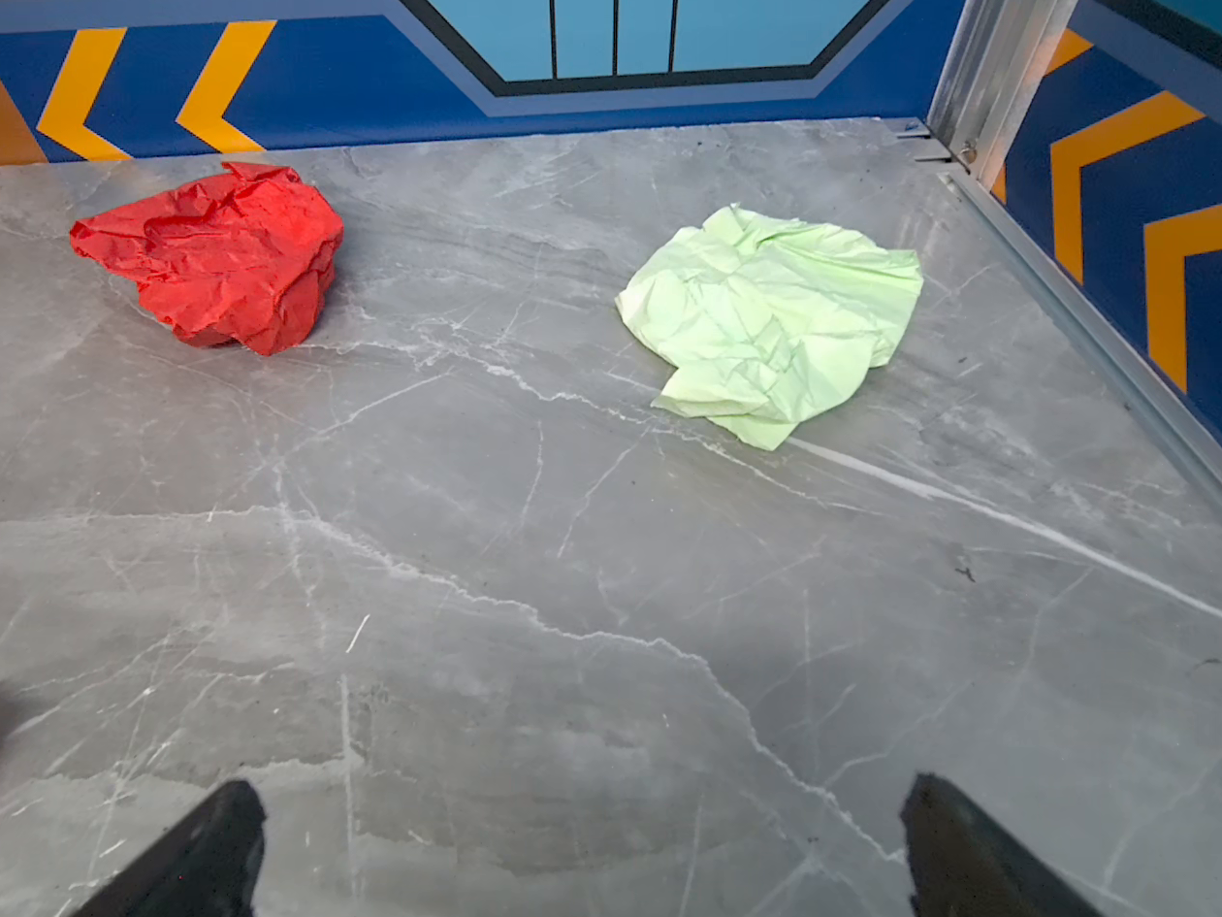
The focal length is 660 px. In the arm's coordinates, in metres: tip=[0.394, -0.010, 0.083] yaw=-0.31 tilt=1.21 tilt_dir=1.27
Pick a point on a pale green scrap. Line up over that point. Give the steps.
Pale green scrap: pixel (775, 306)
Spot straight below the gripper: (580, 908)
Error right in the image ≈ 0.079 m
Error up in the image ≈ 0.184 m
Image right, in the arm's axes = (cos(yaw), sin(yaw)) = (cos(-0.31), sin(-0.31)) = (0.952, -0.305)
Image up, in the arm's axes = (-sin(yaw), cos(yaw)) = (0.305, 0.952)
Move = error right · image right + error up · image up = 0.079 · (0.952, -0.305) + 0.184 · (0.305, 0.952) = (0.131, 0.151) m
Goal = tip + move = (0.394, -0.010) + (0.131, 0.151) = (0.525, 0.141) m
Distance to move = √(0.131² + 0.151²) = 0.200 m
Lined up already (within 0.02 m)? 0.200 ≥ 0.02, so no
